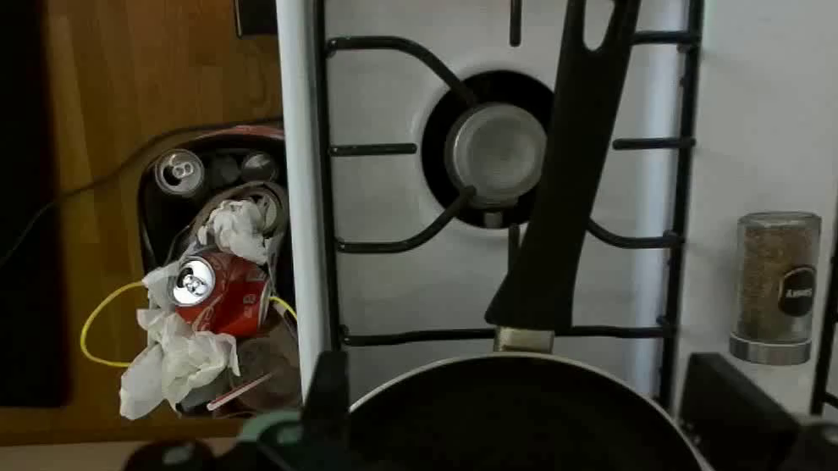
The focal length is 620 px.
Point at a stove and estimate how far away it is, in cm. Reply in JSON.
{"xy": [776, 125], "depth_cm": 38.4}
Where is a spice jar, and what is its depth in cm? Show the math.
Position in the image: (778, 282)
Edges: (770, 365), (780, 211)
Size in pixels = sqrt((780 - 770)^2 + (365 - 211)^2) = 154 px
True size: about 9.4 cm
Distance from the camera = focal length * true size / size in pixels = 620 * 9.4 / 154 = 37.8 cm
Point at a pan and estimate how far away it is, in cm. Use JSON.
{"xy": [527, 423], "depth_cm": 38.6}
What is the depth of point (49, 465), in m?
1.409
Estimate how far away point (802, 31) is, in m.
0.371
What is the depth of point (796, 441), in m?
0.116
